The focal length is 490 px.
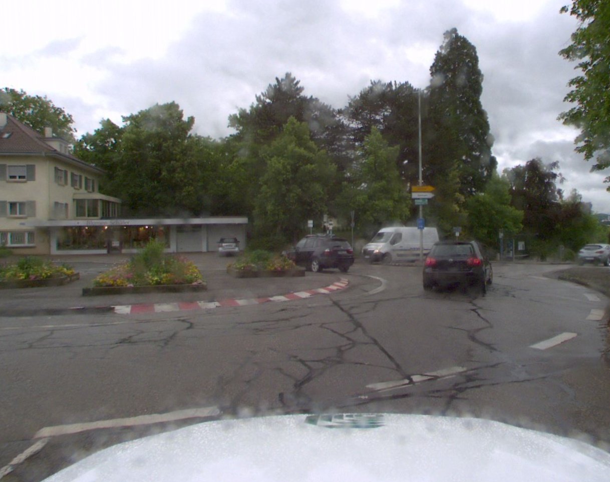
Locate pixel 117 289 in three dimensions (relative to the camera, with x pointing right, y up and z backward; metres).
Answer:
(-4.72, -1.21, -12.80)

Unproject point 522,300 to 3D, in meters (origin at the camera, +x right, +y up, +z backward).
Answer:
(5.23, -1.40, -11.32)

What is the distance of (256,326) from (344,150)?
44127 millimetres

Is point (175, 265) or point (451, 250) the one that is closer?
point (451, 250)

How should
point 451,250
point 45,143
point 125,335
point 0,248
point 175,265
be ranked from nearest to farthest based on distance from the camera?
point 125,335 < point 451,250 < point 175,265 < point 0,248 < point 45,143

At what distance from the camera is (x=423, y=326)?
8.19 meters

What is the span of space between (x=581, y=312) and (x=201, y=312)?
25.5 ft

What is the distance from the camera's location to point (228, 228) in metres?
46.5

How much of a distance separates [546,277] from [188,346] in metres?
14.2

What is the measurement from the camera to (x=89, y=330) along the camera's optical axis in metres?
8.72

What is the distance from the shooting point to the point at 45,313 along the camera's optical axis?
10.7 metres

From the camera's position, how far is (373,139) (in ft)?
134

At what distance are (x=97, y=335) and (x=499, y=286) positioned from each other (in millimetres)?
11412

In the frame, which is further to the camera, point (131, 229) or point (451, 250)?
point (131, 229)

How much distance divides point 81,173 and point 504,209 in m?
44.3

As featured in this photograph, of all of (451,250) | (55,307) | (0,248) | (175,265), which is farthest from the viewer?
(0,248)

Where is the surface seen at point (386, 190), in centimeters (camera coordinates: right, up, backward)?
(718, 431, -4115)

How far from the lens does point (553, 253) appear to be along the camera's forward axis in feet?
180

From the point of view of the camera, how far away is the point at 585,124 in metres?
13.7

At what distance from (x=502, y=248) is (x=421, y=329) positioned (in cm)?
4461

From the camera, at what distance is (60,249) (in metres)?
44.8

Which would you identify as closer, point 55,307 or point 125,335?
point 125,335

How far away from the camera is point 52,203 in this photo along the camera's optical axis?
149 ft
